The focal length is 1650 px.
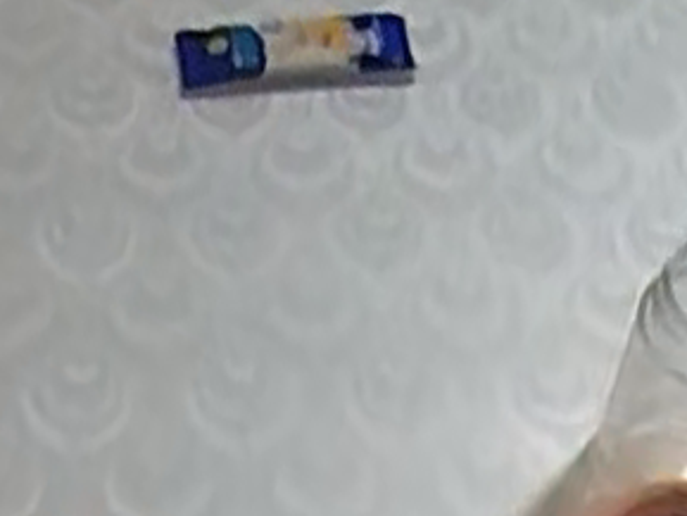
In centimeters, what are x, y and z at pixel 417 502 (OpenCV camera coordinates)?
(3.0, 10.1, 69.1)

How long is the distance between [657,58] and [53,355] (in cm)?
36.4

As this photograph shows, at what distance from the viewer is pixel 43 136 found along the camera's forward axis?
0.821 metres

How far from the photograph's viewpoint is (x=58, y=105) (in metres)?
0.838

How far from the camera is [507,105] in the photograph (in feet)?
2.819

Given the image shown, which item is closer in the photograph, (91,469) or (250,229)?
(91,469)

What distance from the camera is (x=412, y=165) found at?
82.2 centimetres

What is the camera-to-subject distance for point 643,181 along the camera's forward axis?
0.829 m

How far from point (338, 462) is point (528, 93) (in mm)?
255

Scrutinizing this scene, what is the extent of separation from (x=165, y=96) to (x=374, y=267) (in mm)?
160

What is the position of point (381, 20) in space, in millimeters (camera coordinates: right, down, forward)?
(20, -124, 863)

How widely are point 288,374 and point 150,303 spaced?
0.077 m

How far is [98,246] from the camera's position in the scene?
0.774 meters

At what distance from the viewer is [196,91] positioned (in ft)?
2.775

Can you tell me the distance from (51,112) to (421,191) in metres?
0.193

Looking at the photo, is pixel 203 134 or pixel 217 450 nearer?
pixel 217 450

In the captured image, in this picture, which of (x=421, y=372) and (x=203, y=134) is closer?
(x=421, y=372)

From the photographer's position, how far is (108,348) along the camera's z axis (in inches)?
28.99

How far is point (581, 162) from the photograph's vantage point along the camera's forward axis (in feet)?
2.752

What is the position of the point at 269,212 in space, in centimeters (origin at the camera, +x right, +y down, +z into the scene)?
(-3.6, -2.2, 79.5)

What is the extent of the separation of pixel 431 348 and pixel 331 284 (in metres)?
0.056
